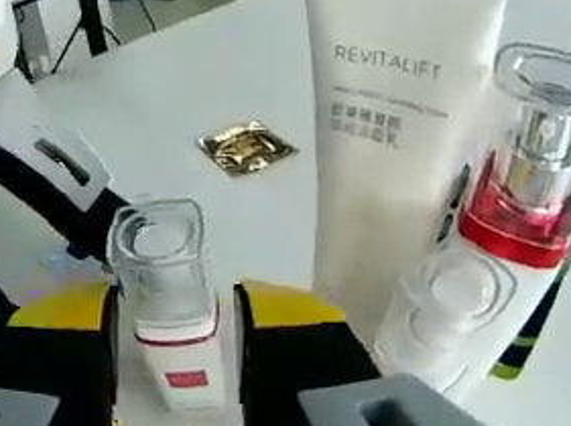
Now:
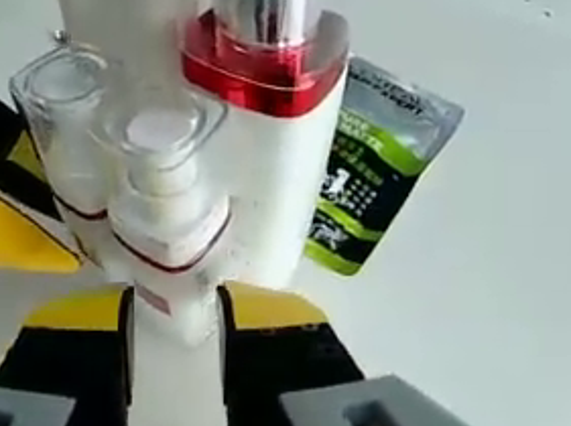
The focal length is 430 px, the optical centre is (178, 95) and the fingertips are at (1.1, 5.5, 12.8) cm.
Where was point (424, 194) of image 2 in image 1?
[566, 301]
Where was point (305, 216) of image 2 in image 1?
[508, 342]
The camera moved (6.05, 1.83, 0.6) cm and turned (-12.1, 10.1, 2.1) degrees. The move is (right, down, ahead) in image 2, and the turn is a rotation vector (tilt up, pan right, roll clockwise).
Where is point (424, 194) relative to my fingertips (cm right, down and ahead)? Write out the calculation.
Same point in image 1: (566, 301)
Lens distortion: too large to triangulate
Estimated depth ≈ 20.6 cm
Right of the camera ≈ 13.7 cm
Down from the camera ≈ 5.5 cm
Offset = (right, down, depth) − fingertips = (13.7, 5.5, 20.6) − (1.1, 5.5, 12.8) = (12.6, 0.0, 7.8) cm
Between the fingers? no
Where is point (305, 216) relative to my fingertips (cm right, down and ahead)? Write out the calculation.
Same point in image 1: (508, 342)
Lens distortion: too large to triangulate
Estimated depth ≈ 13.5 cm
Right of the camera ≈ 4.3 cm
Down from the camera ≈ 4.0 cm
Offset = (right, down, depth) − fingertips = (4.3, 4.0, 13.5) − (1.1, 5.5, 12.8) = (3.2, -1.5, 0.7) cm
Between the fingers? maybe
